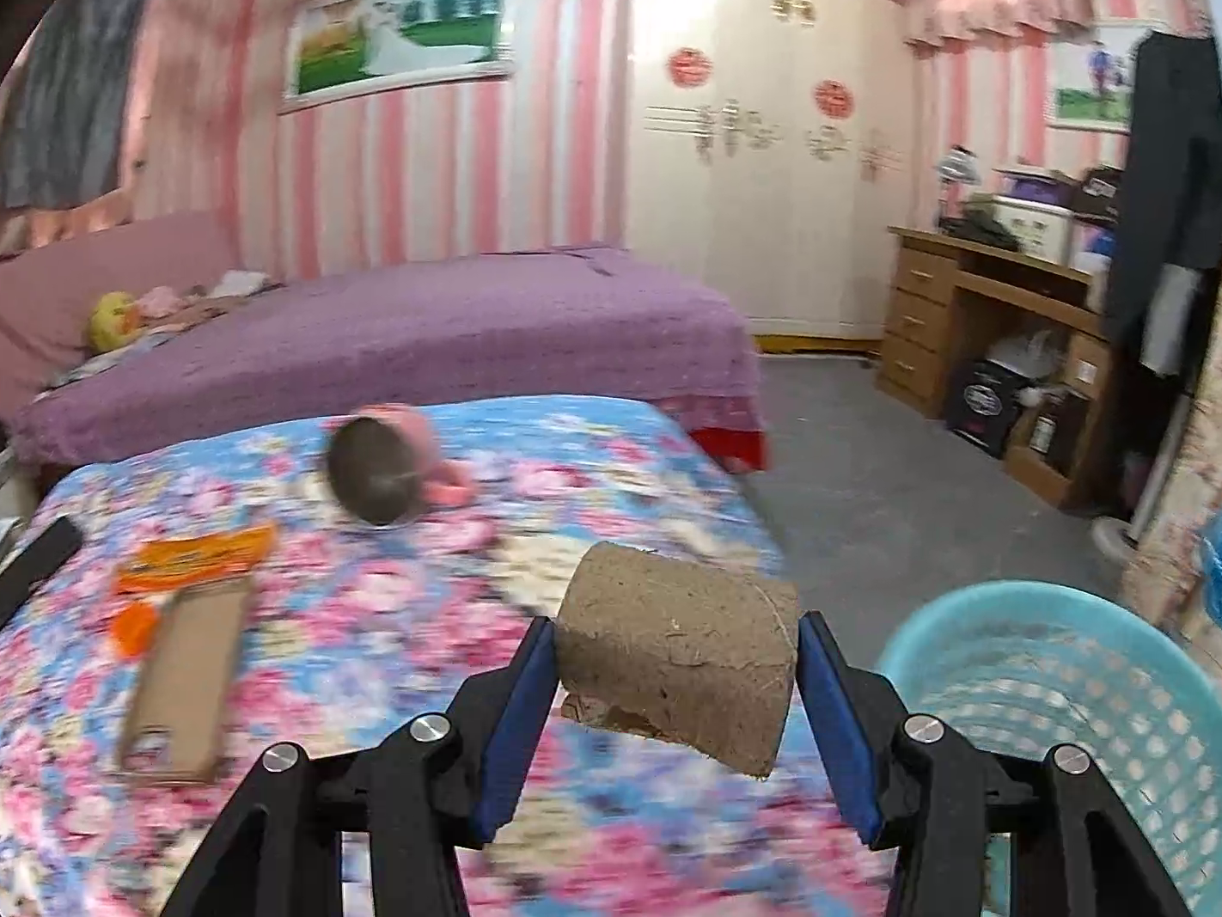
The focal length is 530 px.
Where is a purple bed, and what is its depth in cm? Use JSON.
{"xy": [401, 335], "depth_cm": 90.2}
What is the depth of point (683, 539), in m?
0.316
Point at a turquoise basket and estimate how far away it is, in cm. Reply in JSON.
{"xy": [1105, 680], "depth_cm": 25.0}
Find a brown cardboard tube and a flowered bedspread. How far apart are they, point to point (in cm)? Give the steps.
Brown cardboard tube: pixel (678, 658), depth: about 11.2 cm
Flowered bedspread: pixel (373, 637), depth: about 23.3 cm
Difference across the image: about 15.8 cm
Depth difference = 23.3 - 11.2 = 12.1 cm
Distance = sqrt(difference across the image^2 + depth difference^2) = sqrt(15.8^2 + 12.1^2) = 19.9 cm
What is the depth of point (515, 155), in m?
2.303
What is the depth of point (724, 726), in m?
0.115
